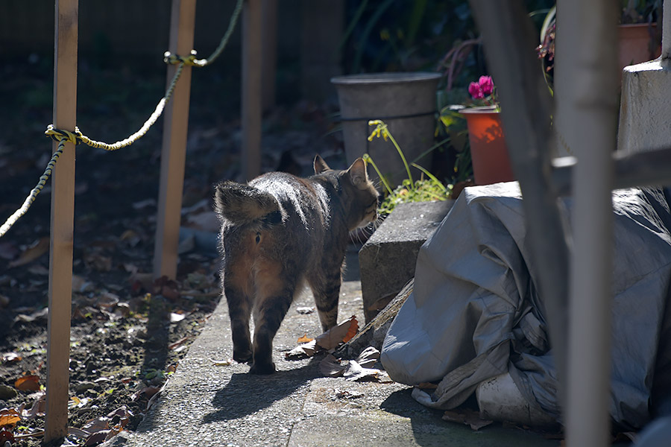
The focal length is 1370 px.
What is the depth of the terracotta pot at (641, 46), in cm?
807.8
